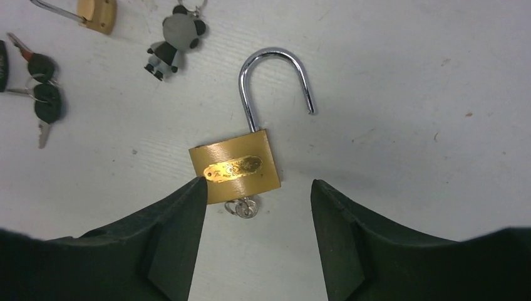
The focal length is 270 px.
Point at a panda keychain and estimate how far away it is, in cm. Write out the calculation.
Location: (183, 26)
Endpoints: (163, 30), (196, 47)
Apparent size = sqrt((196 - 163)^2 + (47 - 30)^2) = 37 px
Actual size: about 2.8 cm
Distance = focal length * actual size / apparent size = 270 * 2.8 / 37 = 20.4 cm
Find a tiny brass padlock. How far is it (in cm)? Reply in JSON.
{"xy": [235, 162], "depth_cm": 22.4}
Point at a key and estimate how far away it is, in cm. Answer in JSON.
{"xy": [41, 64], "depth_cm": 22.9}
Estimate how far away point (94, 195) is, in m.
0.258
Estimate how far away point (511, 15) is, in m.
0.196
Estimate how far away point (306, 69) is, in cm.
21.7
